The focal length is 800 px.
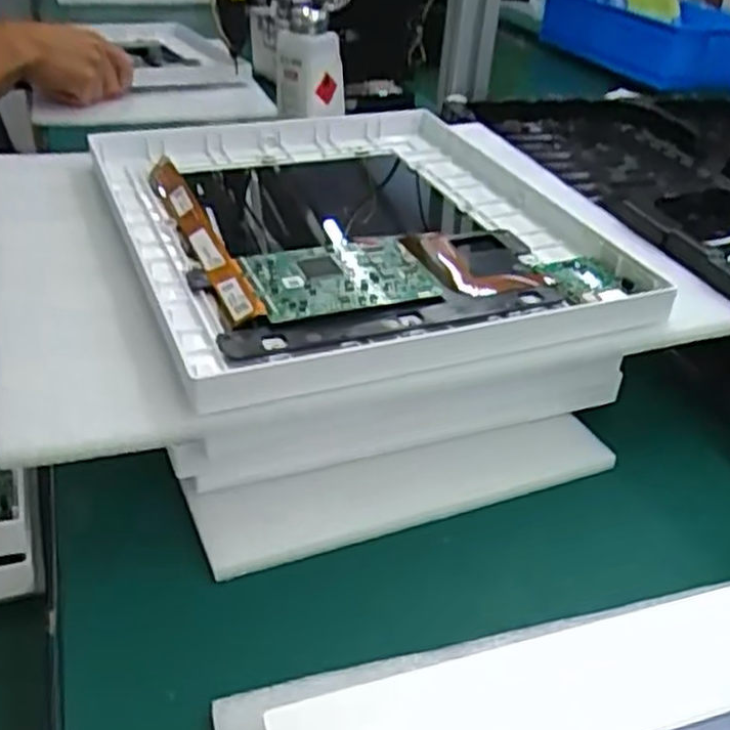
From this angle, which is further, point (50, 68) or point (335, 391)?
point (50, 68)

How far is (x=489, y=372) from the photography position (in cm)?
38.5

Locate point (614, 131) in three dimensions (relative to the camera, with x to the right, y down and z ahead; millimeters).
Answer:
(262, -242, 854)

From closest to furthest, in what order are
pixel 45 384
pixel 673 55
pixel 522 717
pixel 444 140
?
pixel 522 717 < pixel 45 384 < pixel 444 140 < pixel 673 55

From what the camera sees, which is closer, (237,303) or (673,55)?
(237,303)

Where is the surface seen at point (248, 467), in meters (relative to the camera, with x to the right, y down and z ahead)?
(-0.057, 0.051, 0.393)

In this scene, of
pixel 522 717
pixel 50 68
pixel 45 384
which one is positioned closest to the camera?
pixel 522 717

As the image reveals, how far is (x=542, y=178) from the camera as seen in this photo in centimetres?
56.3

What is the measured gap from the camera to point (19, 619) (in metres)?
0.385

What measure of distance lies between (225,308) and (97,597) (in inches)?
5.76

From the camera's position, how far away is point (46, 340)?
0.381 meters

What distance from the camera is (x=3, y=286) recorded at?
41.4 cm

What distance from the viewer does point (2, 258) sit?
43.6 cm

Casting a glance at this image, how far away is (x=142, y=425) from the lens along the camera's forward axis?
0.330m

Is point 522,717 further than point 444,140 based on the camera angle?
No

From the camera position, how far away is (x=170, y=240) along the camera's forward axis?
0.468 m

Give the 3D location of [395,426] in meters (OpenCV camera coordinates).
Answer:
(0.016, 0.032, 0.410)

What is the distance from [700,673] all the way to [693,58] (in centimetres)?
108.9

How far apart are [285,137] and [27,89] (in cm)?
39.4

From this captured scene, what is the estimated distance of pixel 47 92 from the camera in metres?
0.878

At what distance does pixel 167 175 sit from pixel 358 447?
0.225m

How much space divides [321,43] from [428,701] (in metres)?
0.718

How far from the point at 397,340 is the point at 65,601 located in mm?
187
